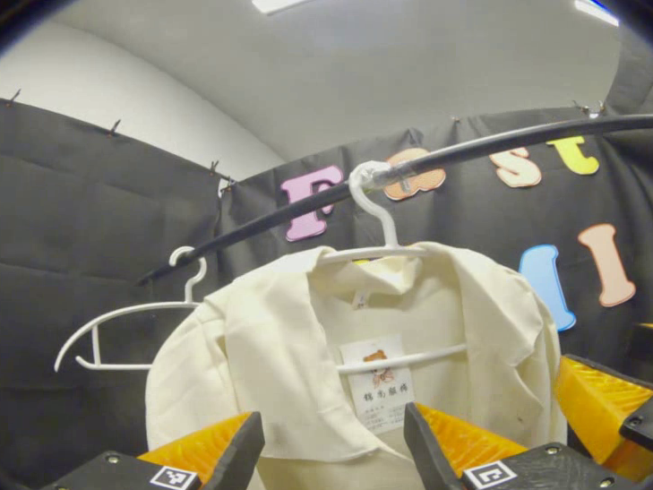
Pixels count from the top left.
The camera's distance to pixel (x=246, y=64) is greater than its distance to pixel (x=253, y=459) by 184 cm.
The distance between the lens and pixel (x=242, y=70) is 200 cm.
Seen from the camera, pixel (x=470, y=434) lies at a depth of 9 cm.
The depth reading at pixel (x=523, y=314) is 20 cm.
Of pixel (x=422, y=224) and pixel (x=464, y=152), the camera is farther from pixel (x=422, y=224).
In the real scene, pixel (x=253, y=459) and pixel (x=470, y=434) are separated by 11 cm, point to point.
